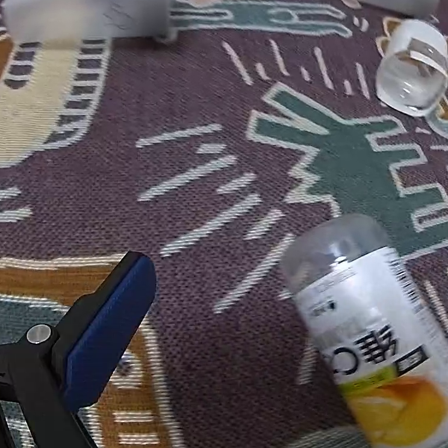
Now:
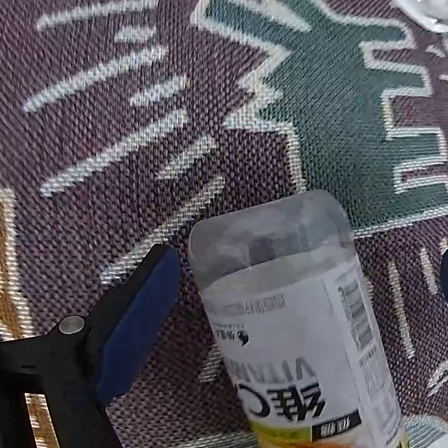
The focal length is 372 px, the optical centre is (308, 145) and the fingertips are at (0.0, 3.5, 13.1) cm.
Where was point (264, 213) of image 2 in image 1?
[327, 230]
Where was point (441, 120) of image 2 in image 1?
[438, 178]
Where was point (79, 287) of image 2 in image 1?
[197, 317]
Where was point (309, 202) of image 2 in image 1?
[357, 219]
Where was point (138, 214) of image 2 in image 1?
[236, 263]
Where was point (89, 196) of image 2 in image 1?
[199, 254]
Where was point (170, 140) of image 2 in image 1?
[251, 213]
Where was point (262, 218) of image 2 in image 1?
[326, 234]
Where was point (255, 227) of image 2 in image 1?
[323, 243]
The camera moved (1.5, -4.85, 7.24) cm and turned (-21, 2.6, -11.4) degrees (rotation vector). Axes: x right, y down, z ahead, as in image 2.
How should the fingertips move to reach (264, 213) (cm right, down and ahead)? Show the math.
In image 1: (327, 230)
Lens distortion: small
Without the rotation = (327, 230) rotated by (21, -2.6, 11.4) degrees = (306, 93)
Shift in y = 93 - 213 = -120 px
Pixels from centre = 93 - 145 = -52 px
Depth = (focal length · move down - pixels from centre · move ahead) / shift = (372 · (-4.85) - (-52) · 7.24) / (-120) = (-1804.2 - (-376.48)) / (-120) = -1427.72 / (-120) = 11.9 cm
Right of the camera = (x - centre x) · depth / focal length = (264 - 308) · 11.9 / 372 = -1.4 cm
Down from the camera = (y - centre y) · depth / focal length = (213 - 145) · 11.9 / 372 = 2.2 cm
From the fingertips = (right, down, depth) - fingertips = (-1.4, 2.2, 11.9) - (0.0, 3.5, 13.1) = (-1.4, -1.3, -1.2) cm
Between the fingers? maybe
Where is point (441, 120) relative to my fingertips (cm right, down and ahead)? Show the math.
In image 1: (438, 178)
Lens distortion: too large to triangulate
Depth by eye ≈ 23.9 cm
Right of the camera ≈ 9.0 cm
Down from the camera ≈ -1.7 cm
From the fingertips = (right, down, depth) - fingertips = (9.0, -1.7, 23.9) - (0.0, 3.5, 13.1) = (9.0, -5.2, 10.8) cm
Between the fingers? no
